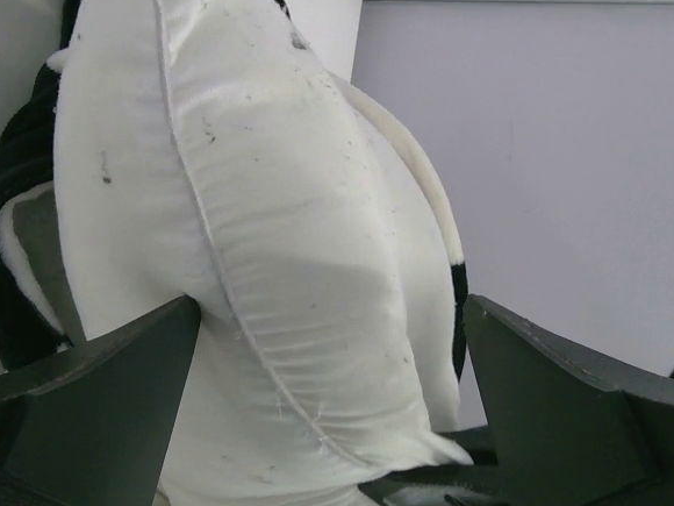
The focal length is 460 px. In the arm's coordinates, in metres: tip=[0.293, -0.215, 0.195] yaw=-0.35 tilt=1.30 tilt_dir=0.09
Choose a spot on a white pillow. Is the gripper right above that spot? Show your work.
White pillow: pixel (223, 178)
Spot straight below the gripper: (329, 305)
Gap right in the image ≈ -0.003 m
Gap up in the image ≈ 0.041 m
Image right, in the arm's axes = (cos(yaw), sin(yaw)) = (cos(-0.35), sin(-0.35)) = (0.939, -0.343)
Image up, in the arm's axes = (-sin(yaw), cos(yaw)) = (0.343, 0.939)
Move = gap right × image right + gap up × image up = -0.003 × (0.939, -0.343) + 0.041 × (0.343, 0.939) = (0.011, 0.040) m
Target = tip + move = (0.293, -0.215) + (0.011, 0.040) = (0.304, -0.175) m
Distance to move = √(0.011² + 0.040²) = 0.041 m
Lined up (within 0.02 m)? 0.041 ≥ 0.02, so no
